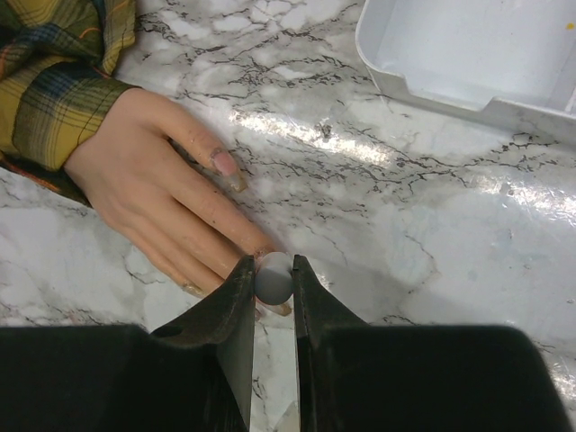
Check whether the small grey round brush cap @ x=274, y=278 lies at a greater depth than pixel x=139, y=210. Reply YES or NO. NO
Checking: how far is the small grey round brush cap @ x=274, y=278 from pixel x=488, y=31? 5.6 inches
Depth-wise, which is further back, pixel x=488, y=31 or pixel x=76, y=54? pixel x=76, y=54
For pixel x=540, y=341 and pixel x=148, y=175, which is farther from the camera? pixel x=148, y=175
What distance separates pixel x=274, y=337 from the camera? 7.9 inches
